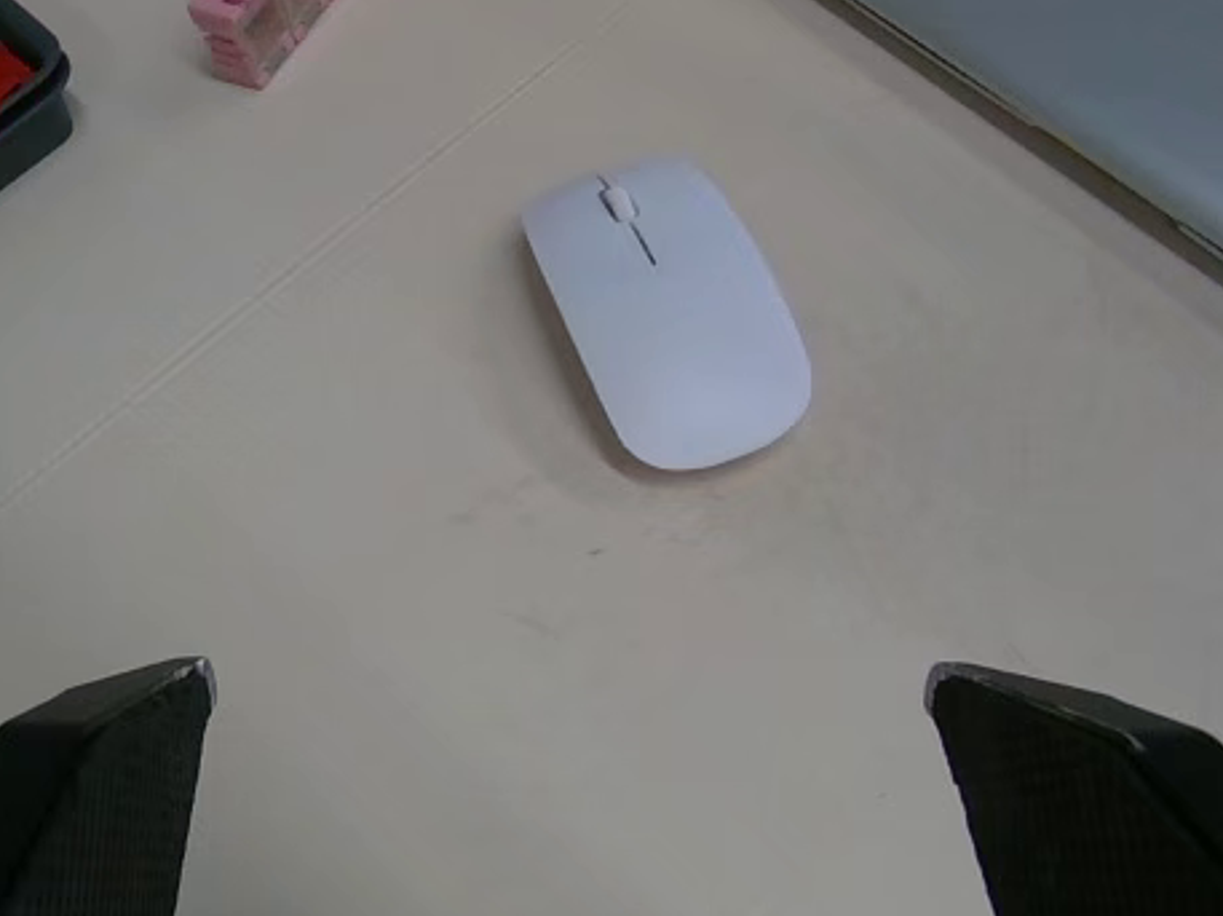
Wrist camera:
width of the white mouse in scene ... 2.1 inches.
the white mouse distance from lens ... 11.4 inches.
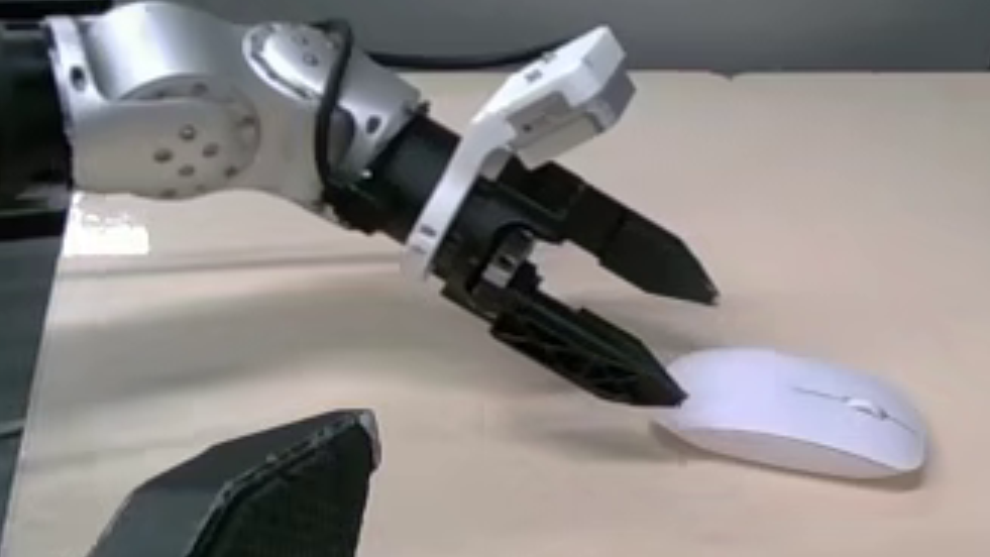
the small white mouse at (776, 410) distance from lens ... 18.4 inches.
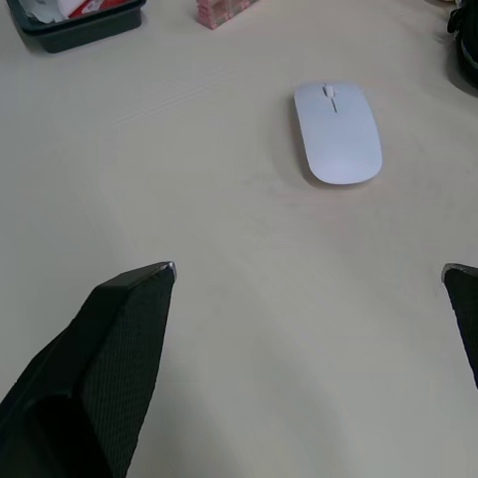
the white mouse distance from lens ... 11.3 inches.
